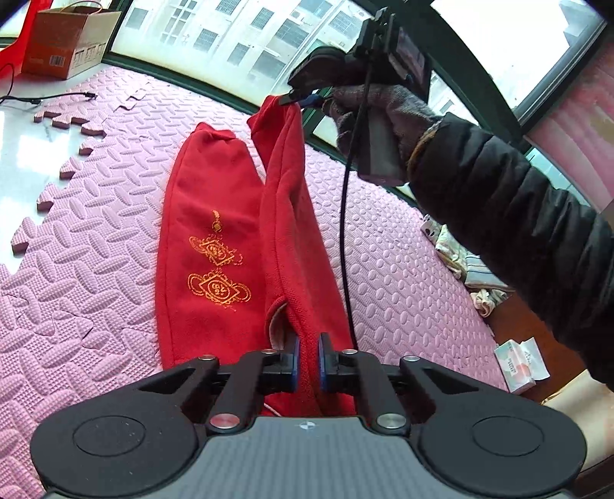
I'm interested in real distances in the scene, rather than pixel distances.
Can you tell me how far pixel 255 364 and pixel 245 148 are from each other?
0.387 meters

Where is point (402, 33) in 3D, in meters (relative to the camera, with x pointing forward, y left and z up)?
(0.197, -0.093, 0.233)

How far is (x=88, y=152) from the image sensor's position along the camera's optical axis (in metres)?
0.251

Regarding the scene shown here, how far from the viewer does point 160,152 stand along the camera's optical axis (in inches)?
12.73

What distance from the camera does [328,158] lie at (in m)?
0.703

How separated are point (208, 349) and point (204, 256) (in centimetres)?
9.0

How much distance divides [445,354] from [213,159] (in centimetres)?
46.4

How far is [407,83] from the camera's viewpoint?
220mm

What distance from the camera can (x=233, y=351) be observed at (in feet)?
0.707

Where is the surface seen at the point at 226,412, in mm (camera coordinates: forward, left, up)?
(64, 21, -36)

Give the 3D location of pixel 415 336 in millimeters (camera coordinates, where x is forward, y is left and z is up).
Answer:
(397, -159, -99)

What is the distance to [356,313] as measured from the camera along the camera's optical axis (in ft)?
1.141

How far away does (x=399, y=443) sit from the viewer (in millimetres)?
52

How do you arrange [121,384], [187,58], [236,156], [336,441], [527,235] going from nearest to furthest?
1. [336,441]
2. [121,384]
3. [527,235]
4. [236,156]
5. [187,58]

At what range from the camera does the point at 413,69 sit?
0.726ft

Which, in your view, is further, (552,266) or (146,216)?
(146,216)

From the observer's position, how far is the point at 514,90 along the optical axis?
0.621 meters

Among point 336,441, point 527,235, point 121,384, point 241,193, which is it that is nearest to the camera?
point 336,441

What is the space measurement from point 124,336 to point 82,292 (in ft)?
0.162

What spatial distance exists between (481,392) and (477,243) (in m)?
0.173

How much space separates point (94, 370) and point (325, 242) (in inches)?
13.47

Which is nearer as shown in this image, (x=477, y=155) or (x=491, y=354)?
(x=477, y=155)

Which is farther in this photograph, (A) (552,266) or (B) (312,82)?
(B) (312,82)
